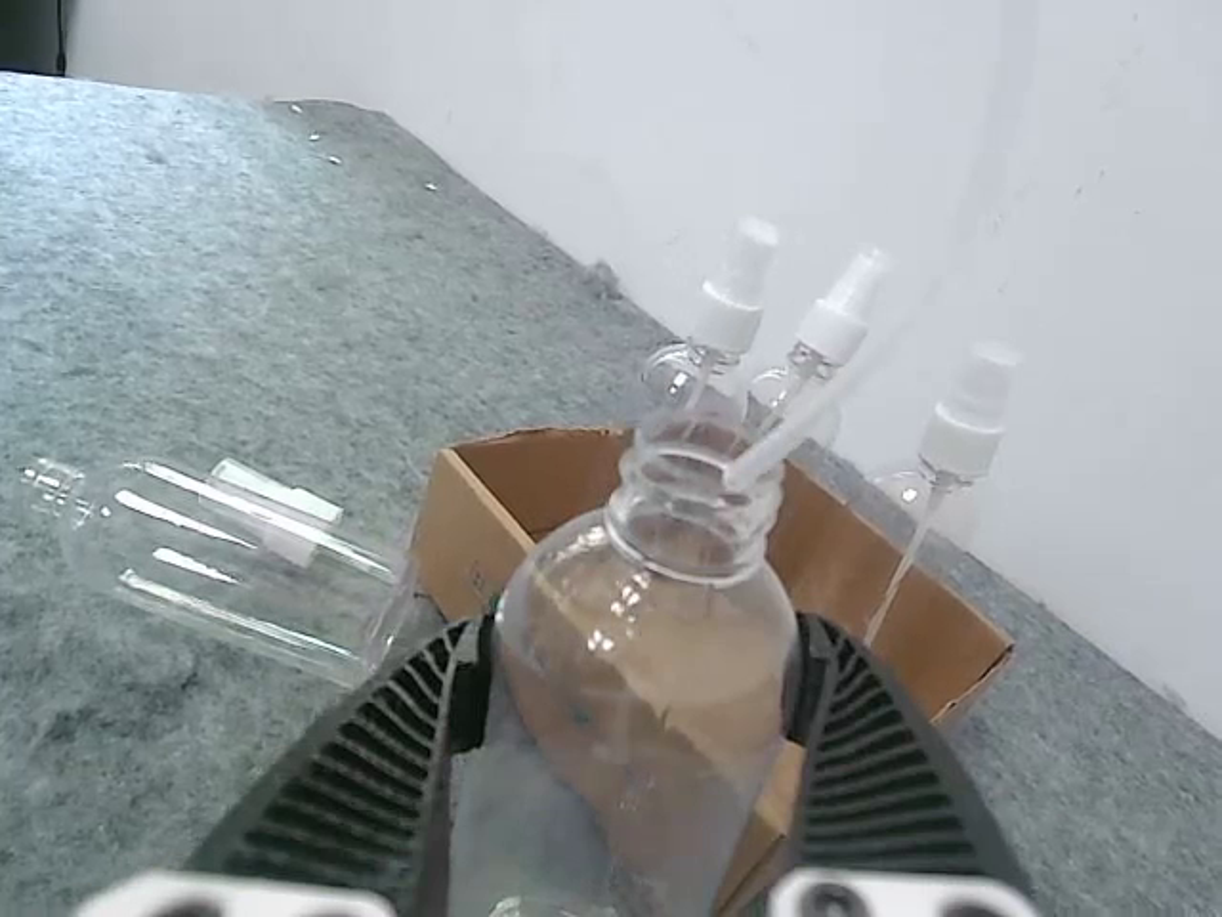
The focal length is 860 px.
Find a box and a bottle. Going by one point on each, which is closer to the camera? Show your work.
Box: at (516, 478), depth ≈ 31.5 cm
Bottle: at (239, 558), depth ≈ 28.3 cm
Depths: 28.3 < 31.5
Answer: bottle
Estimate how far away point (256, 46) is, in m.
0.843
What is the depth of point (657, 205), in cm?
57.5
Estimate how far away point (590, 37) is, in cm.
58.5
